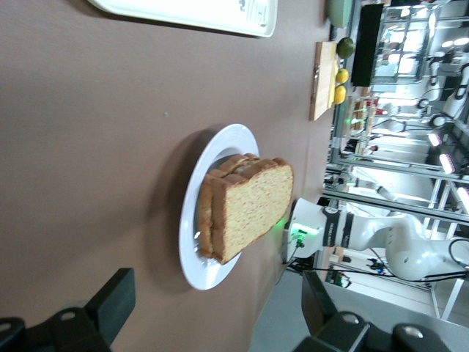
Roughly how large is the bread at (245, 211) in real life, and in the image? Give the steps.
True size ≈ 12.0 cm
Opposite edges: (245, 155), (245, 246)
Apparent size = 246 - 155 = 91 px
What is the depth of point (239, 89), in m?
0.425
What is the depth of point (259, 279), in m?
0.710
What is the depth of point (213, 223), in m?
0.335
